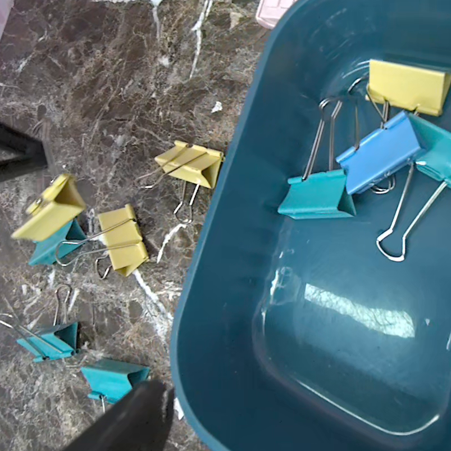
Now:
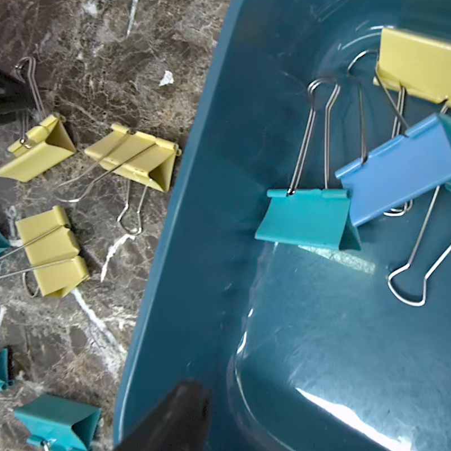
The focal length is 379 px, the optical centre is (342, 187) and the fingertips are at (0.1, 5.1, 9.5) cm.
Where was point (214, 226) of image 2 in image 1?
[247, 204]
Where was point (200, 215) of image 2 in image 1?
[237, 196]
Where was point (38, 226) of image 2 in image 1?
[113, 218]
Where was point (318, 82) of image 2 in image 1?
[326, 101]
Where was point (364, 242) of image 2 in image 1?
[359, 212]
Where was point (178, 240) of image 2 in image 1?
[219, 215]
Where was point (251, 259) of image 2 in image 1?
[274, 232]
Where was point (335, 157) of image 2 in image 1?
[337, 152]
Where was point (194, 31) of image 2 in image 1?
[238, 73]
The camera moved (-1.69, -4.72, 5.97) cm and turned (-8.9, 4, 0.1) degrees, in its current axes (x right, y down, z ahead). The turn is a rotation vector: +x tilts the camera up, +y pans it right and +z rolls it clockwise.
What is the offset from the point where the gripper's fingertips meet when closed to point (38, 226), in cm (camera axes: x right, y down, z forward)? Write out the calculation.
Same point in image 1: (113, 218)
Lens distortion: small
Corrected for the turn = (113, 218) rotated by (8.9, -4, -0.1) degrees = (75, 159)
Parallax in y = 159 - 226 = -67 px
Pixels from centre = 159 - 187 = -28 px
Depth = (focal length × move down - pixels from centre × move ahead) / parallax = (379 × (-4.72) - (-28) × 5.97) / (-67) = (-1788.88 - (-167.16)) / (-67) = -1621.72 / (-67) = 24.2 cm
Right of the camera ≈ -19.5 cm
Down from the camera ≈ 2.3 cm
Offset = (right, down, depth) - fingertips = (-19.5, 2.3, 24.2) - (0.1, 5.1, 9.5) = (-19.6, -2.8, 14.7) cm
Between the fingers? no
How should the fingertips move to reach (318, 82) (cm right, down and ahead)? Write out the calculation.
Same point in image 1: (326, 101)
Lens distortion: small
Corrected for the turn = (326, 101) rotated by (8.9, -4, -0.1) degrees = (298, 36)
Parallax in y = 36 - 82 = -46 px
Pixels from centre = 36 - 187 = -151 px
Depth = (focal length × move down - pixels from centre × move ahead) / parallax = (379 × (-4.72) - (-151) × 5.97) / (-46) = (-1788.88 - (-901.47)) / (-46) = -887.41 / (-46) = 19.3 cm
Right of the camera ≈ -1.2 cm
Down from the camera ≈ -5.0 cm
Offset = (right, down, depth) - fingertips = (-1.2, -5.0, 19.3) - (0.1, 5.1, 9.5) = (-1.3, -10.1, 9.8) cm
Between the fingers? no
